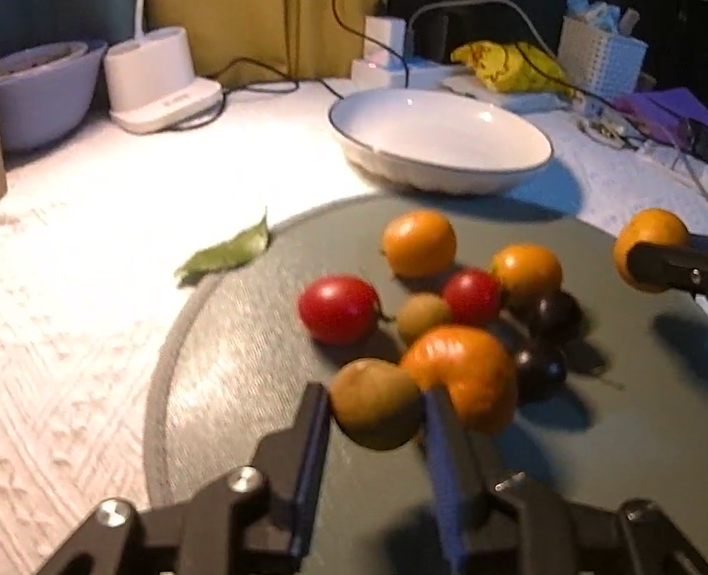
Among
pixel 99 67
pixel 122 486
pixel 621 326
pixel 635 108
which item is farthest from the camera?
pixel 635 108

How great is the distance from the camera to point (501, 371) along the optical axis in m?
0.136

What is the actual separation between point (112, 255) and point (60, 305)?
0.143 feet

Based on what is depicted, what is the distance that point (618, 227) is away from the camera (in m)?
0.285

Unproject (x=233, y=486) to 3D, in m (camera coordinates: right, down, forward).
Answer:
(-0.022, 0.036, 0.071)

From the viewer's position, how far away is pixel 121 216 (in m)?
0.248

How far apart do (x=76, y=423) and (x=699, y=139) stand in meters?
0.608

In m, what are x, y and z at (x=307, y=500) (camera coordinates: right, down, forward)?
(-0.009, 0.039, 0.074)

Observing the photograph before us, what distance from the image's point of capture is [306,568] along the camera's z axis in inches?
4.65

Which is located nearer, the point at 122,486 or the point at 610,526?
the point at 610,526

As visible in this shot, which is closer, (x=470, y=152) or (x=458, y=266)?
(x=458, y=266)

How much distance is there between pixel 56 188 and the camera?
26.8 cm

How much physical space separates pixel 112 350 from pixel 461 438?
0.514 feet

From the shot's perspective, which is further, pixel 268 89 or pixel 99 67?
pixel 268 89

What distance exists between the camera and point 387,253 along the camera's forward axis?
0.691 feet

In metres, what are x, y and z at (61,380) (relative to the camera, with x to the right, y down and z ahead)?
(-0.128, 0.040, 0.158)

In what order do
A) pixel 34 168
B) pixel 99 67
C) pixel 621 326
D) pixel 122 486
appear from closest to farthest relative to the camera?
1. pixel 122 486
2. pixel 621 326
3. pixel 34 168
4. pixel 99 67

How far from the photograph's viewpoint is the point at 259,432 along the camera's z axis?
0.154 m

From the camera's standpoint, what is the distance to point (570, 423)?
16.2 cm

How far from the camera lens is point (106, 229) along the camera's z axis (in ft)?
0.776

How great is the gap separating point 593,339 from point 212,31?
0.447 m

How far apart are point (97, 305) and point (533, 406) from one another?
0.208m

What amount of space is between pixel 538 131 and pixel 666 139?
20.8 cm
